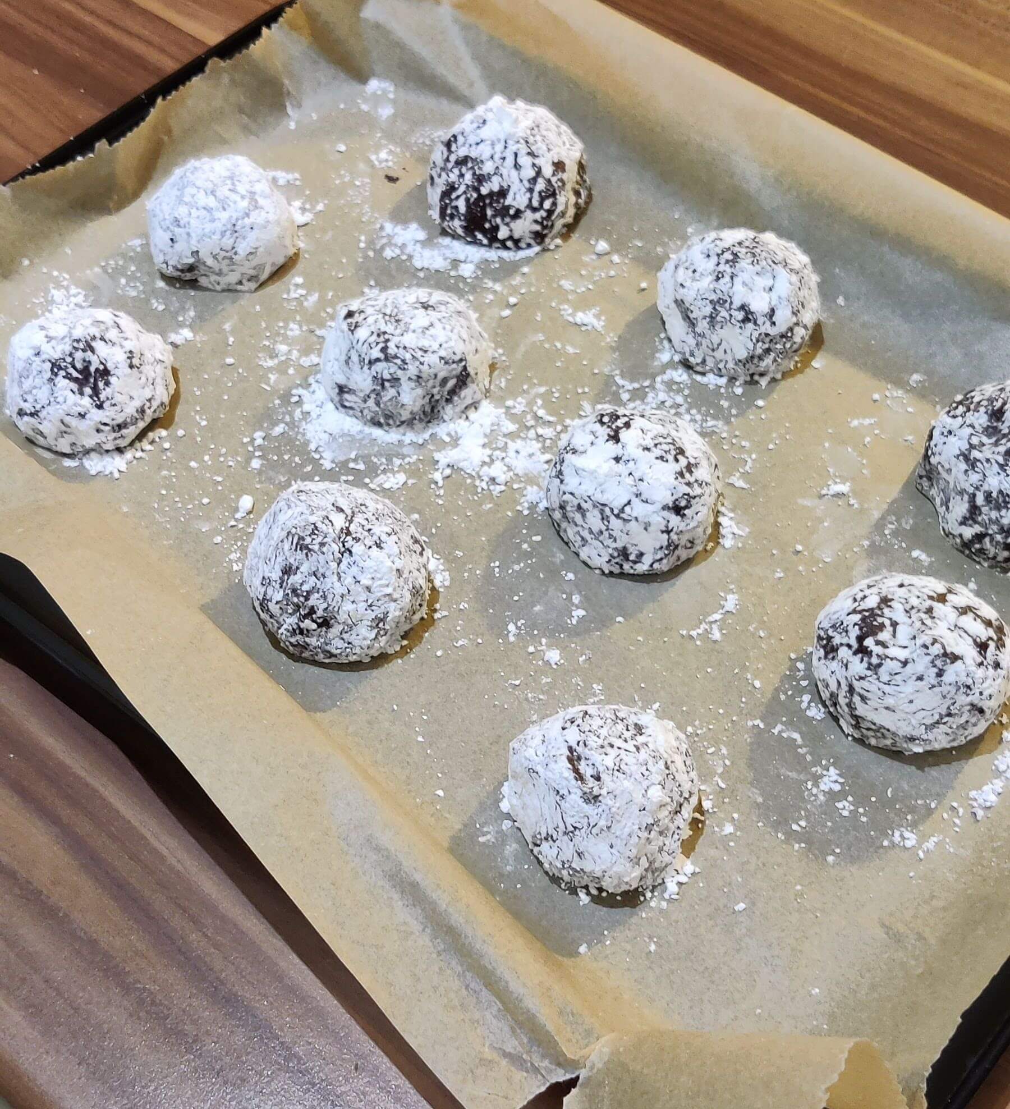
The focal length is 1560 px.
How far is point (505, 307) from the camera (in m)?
0.406
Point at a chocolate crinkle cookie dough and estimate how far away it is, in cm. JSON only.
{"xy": [602, 795], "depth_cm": 31.6}
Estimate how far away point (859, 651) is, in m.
0.330
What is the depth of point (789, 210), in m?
0.403
